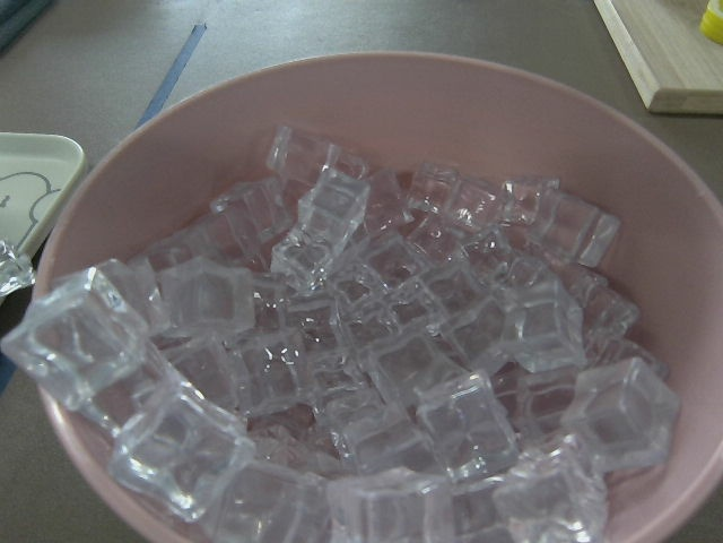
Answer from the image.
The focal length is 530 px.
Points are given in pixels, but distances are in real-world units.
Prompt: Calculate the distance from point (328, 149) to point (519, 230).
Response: about 88 millimeters

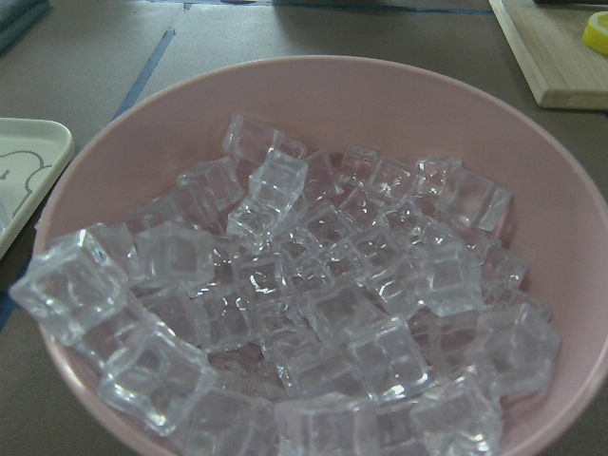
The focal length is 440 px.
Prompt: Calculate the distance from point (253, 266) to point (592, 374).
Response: about 133 millimeters

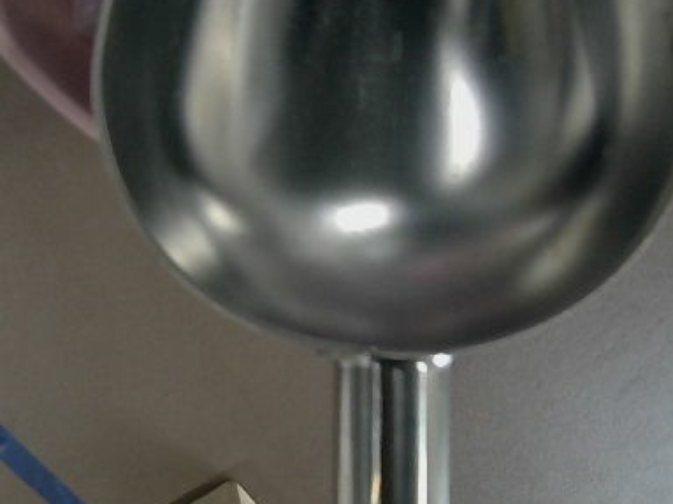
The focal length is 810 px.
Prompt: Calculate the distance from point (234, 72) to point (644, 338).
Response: about 273 millimeters

